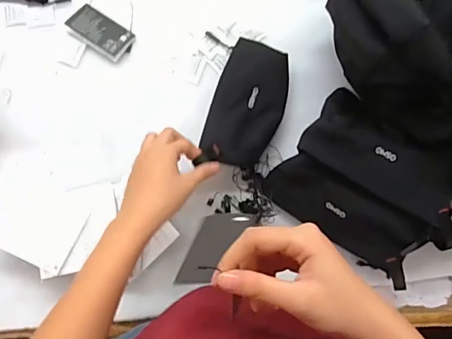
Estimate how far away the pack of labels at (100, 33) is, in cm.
62.2
